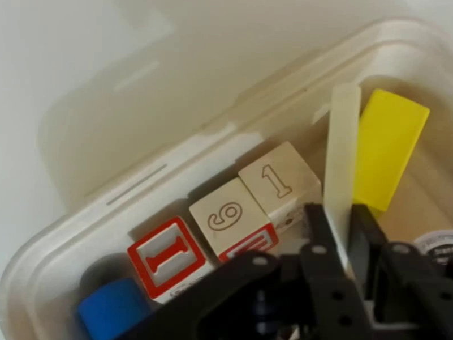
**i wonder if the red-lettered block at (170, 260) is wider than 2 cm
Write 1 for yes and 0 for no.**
1

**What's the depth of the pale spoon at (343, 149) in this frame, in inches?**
Looks like 6.3 in.

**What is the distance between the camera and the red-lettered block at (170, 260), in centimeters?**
It's roughly 18.8 cm from the lens.

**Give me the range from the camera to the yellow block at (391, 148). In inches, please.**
7.5 in, roughly.

